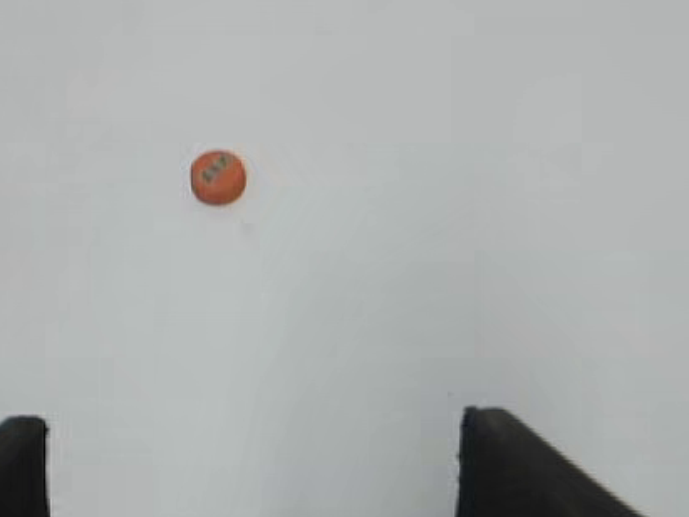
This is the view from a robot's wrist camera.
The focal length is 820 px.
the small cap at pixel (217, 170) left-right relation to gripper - left
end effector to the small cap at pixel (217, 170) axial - 0.31 m
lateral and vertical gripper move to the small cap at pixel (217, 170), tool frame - left 0.01 m, down 0.04 m
